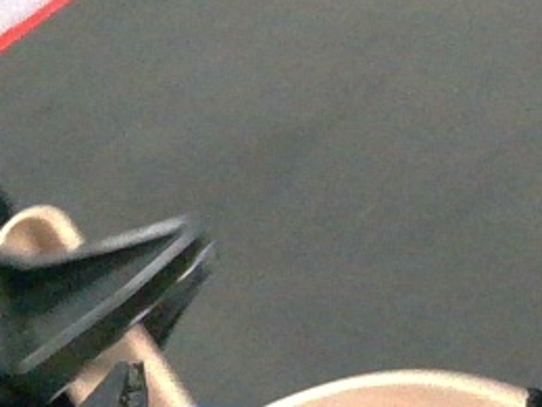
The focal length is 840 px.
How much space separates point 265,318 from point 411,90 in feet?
1.003

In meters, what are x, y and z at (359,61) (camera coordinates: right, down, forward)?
(0.092, -0.148, 0.874)

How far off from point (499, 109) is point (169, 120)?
1.106 ft

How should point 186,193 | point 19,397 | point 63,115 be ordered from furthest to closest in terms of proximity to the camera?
point 63,115 → point 186,193 → point 19,397

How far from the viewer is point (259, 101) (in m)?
0.865

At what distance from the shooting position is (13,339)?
264mm

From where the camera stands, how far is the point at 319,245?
67.1cm

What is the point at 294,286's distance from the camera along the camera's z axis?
2.104 feet

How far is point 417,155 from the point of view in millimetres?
734

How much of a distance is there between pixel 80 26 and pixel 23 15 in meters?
0.143

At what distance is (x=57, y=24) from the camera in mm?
1137

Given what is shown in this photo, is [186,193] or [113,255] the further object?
[186,193]

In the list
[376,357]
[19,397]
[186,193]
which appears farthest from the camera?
[186,193]

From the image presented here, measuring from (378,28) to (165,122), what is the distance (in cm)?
25.6

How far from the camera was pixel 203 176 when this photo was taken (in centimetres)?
78.8

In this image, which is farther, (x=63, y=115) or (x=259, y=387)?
(x=63, y=115)

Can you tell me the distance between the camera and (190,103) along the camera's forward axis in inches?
35.23

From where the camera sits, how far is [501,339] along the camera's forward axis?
563 millimetres

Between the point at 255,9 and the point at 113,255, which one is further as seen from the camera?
the point at 255,9

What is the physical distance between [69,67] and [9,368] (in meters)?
0.821

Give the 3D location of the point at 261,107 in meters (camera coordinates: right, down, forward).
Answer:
(-0.011, -0.098, 0.854)

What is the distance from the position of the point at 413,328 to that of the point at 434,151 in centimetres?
20.4

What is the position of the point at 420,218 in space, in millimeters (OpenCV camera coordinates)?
(118, 12, 670)
